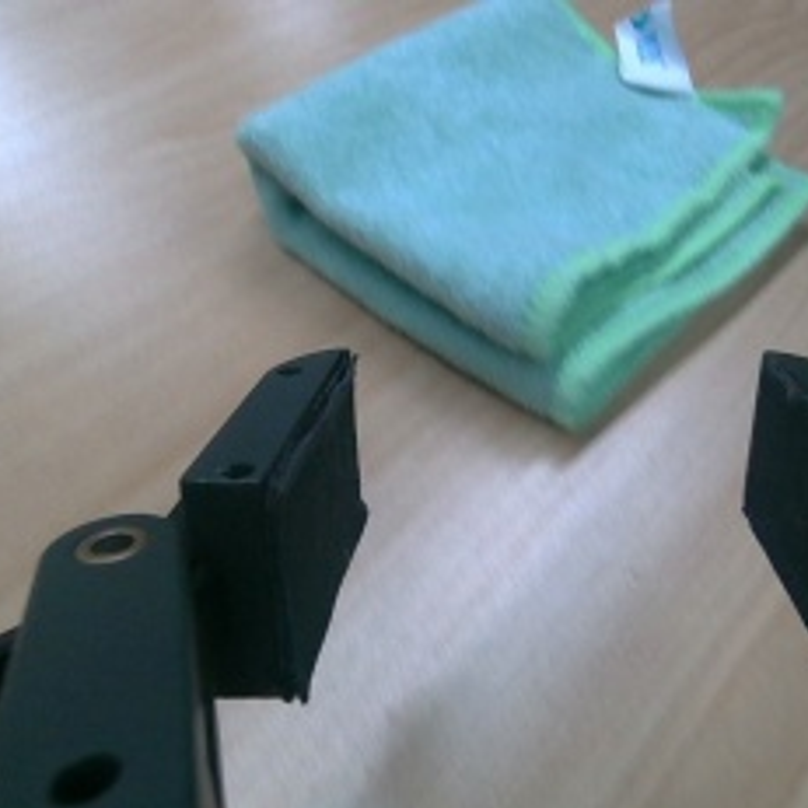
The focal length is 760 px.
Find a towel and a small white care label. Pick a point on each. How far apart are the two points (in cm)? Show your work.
Towel: at (536, 204), depth: about 19.2 cm
Small white care label: at (652, 61), depth: about 23.8 cm
Difference in the image plane: about 7.0 cm
Depth difference = 23.8 - 19.2 = 4.6 cm
Total distance = sqrt(difference in the image plane^2 + depth difference^2) = sqrt(7.0^2 + 4.6^2) = 8.4 cm
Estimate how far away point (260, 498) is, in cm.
7.4
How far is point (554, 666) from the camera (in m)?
0.145
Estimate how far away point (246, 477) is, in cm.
7.5
